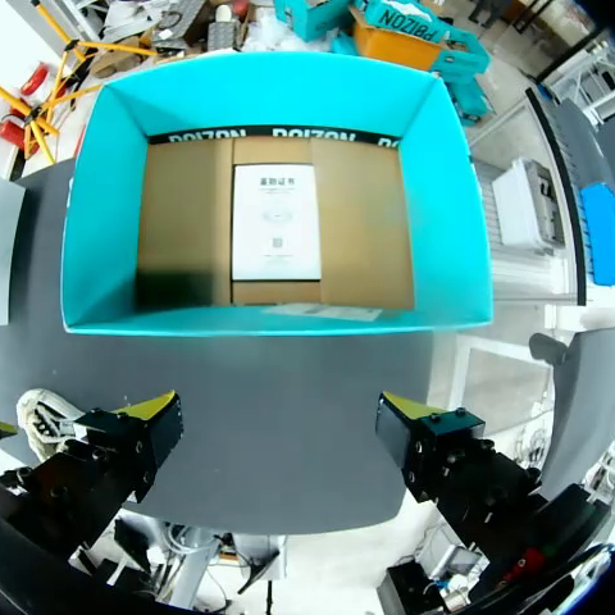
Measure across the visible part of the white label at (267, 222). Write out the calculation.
Physical size ≈ 11.3 cm
Edge pixels: (233, 222), (318, 222)
Size in pixels = 318 - 233 = 85 px
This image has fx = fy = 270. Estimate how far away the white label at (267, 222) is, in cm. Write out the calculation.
Depth = focal length × physical size / size in pixels = 270 × 11.3 / 85 = 35.9 cm
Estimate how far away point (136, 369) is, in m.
0.348
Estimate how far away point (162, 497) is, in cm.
35.2
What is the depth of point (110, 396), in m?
0.348
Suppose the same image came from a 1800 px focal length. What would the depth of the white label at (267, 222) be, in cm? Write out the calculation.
Depth = focal length × physical size / size in pixels = 1800 × 11.3 / 85 = 239.3 cm
